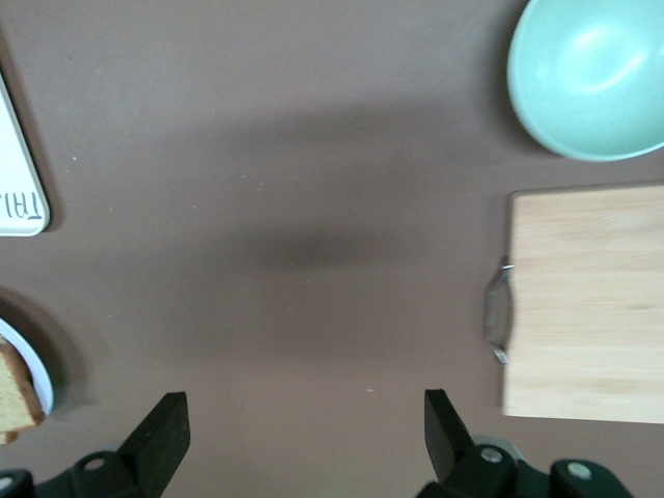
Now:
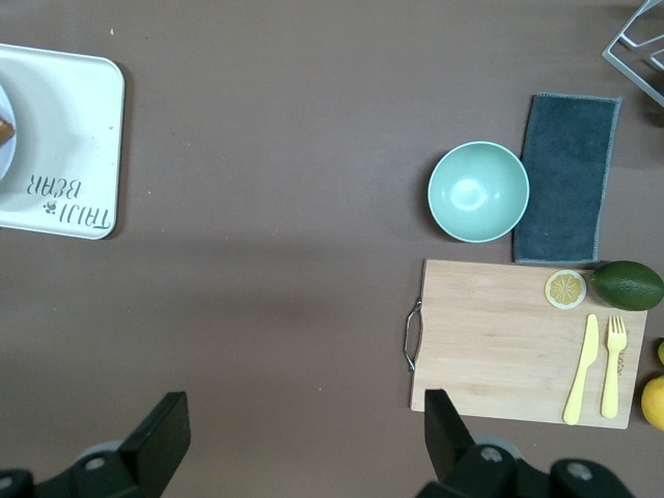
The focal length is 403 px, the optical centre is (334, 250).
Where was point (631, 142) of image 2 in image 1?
out of view
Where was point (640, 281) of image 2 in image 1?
out of view
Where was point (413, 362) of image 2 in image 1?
[503, 353]
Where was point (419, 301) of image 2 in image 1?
[507, 264]
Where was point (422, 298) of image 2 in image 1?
[512, 259]
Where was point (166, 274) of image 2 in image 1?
[134, 266]
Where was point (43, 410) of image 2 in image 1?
[66, 421]
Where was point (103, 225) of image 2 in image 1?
[37, 214]
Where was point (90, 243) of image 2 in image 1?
[33, 239]
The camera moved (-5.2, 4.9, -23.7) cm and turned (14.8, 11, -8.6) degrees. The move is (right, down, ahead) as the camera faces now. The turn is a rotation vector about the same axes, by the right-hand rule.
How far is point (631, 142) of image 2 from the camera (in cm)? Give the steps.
Same point in image 1: out of view, so can't triangulate
Estimated depth ≈ 56.4 cm
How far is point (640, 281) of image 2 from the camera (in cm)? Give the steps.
Same point in image 1: out of view, so can't triangulate
Estimated depth ≈ 51.9 cm
